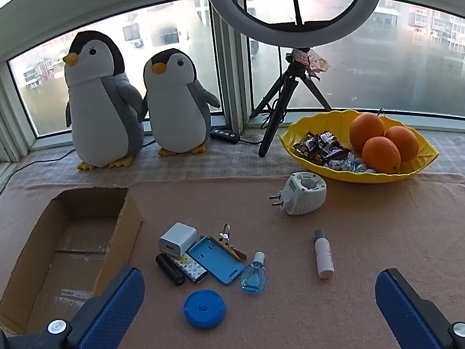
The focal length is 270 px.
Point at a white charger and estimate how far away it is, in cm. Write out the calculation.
Position in the image: (178, 238)
Endpoints: (164, 253), (191, 226)
Span in the image = sqrt((191 - 164)^2 + (253 - 226)^2) = 38 px
Actual span ≈ 5.3 cm
Distance from the camera = focal length * actual span / span in the image = 270 * 5.3 / 38 = 37.7 cm
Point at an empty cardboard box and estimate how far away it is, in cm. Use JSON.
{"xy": [74, 249], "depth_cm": 36.6}
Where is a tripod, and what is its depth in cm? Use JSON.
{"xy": [282, 98], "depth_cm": 47.9}
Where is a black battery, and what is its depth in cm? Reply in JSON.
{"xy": [170, 268], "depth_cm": 33.5}
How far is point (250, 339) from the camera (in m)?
0.276
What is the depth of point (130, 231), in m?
0.367
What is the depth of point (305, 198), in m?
0.382
